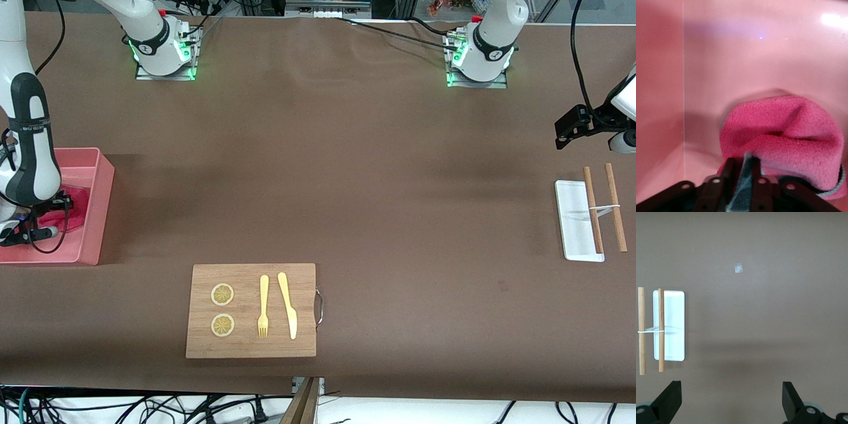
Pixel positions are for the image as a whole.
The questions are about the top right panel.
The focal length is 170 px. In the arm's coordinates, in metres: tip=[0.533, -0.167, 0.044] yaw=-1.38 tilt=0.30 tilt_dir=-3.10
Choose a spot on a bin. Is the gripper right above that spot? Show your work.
Bin: at (653, 88)
Spot straight below the gripper: (744, 168)
Gap right in the image ≈ -0.068 m
Gap up in the image ≈ 0.081 m
Image right, in the arm's axes = (cos(yaw), sin(yaw)) = (cos(-1.38), sin(-1.38)) = (0.190, -0.982)
Image up, in the arm's axes = (-sin(yaw), cos(yaw)) = (0.982, 0.190)
Move = gap right × image right + gap up × image up = -0.068 × (0.190, -0.982) + 0.081 × (0.982, 0.190) = (0.067, 0.082) m
New position = tip + move = (0.533, -0.167) + (0.067, 0.082) = (0.600, -0.085) m
Length of the move = √(0.067² + 0.082²) = 0.106 m
Lined up (within 0.02 m)? 0.106 ≥ 0.02, so no
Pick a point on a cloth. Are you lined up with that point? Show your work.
Cloth: at (786, 137)
Spot straight below the gripper: (744, 168)
Gap right in the image ≈ 0.038 m
Gap up in the image ≈ 0.030 m
Image right, in the arm's axes = (cos(yaw), sin(yaw)) = (cos(-1.38), sin(-1.38)) = (0.190, -0.982)
Image up, in the arm's axes = (-sin(yaw), cos(yaw)) = (0.982, 0.190)
Move = gap right × image right + gap up × image up = 0.038 × (0.190, -0.982) + 0.030 × (0.982, 0.190) = (0.037, -0.032) m
New position = tip + move = (0.533, -0.167) + (0.037, -0.032) = (0.570, -0.199) m
Length of the move = √(0.037² + (-0.032)²) = 0.049 m
Lined up (within 0.02 m)? 0.049 ≥ 0.02, so no
